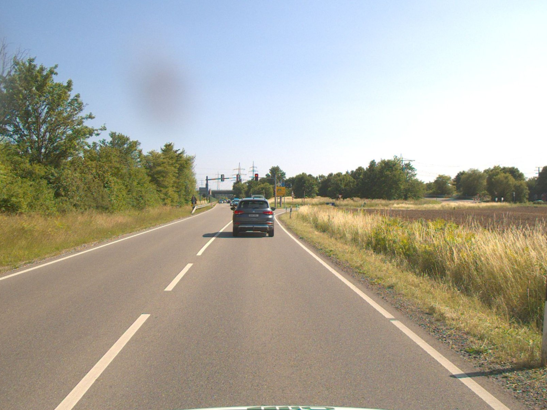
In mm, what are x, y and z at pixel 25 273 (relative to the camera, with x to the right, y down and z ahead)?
(-5049, 1329, 11138)

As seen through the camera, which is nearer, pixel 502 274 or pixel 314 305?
pixel 314 305

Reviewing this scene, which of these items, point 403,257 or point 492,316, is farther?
point 403,257

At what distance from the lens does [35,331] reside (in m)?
6.29

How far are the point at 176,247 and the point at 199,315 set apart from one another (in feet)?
34.9

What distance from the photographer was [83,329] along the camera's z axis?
645 centimetres

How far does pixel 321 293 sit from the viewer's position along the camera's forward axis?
9.28m

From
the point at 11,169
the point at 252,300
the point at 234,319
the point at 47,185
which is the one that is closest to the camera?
the point at 234,319

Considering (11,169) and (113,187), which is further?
(113,187)

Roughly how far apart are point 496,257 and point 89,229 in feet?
61.5

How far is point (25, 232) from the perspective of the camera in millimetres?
16901

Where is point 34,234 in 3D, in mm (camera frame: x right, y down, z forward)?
(-8142, 954, 18640)

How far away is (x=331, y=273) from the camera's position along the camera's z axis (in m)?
11.8

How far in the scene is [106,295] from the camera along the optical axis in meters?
8.78

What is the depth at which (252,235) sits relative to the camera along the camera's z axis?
78.9 feet

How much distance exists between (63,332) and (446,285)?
7164 millimetres

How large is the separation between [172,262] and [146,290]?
4.30m

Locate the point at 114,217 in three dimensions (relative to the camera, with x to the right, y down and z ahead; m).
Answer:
(-9.50, 0.70, 32.66)

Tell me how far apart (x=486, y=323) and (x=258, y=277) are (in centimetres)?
488

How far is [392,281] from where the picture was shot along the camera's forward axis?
33.7 feet

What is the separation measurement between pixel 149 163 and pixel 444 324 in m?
55.1

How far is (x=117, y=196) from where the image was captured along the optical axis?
36532 millimetres

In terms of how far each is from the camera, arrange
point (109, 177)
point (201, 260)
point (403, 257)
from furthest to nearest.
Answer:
point (109, 177) → point (403, 257) → point (201, 260)
